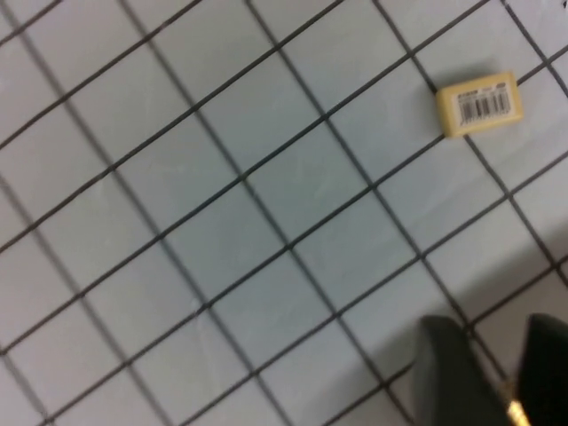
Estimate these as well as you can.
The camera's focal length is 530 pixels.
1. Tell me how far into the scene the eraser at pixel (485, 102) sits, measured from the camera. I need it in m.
The depth is 0.248 m.
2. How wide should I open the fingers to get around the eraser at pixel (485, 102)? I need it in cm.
The eraser at pixel (485, 102): about 2.3 cm.
